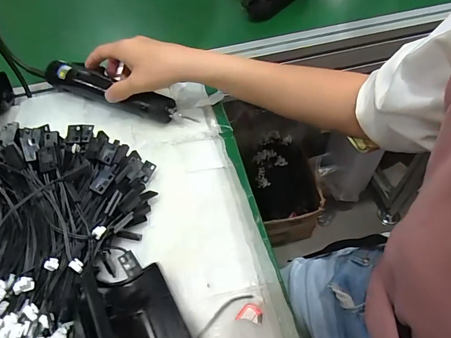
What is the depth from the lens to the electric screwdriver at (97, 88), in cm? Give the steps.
Edges: (46, 68), (176, 109)
Actual span across the view ~ 17.7 cm
Span in the image = sqrt((176 - 46)**2 + (109 - 68)**2) = 136 px
Focal length ~ 340 px
Distance = focal length * actual span / span in the image = 340 * 17.7 / 136 = 44.2 cm
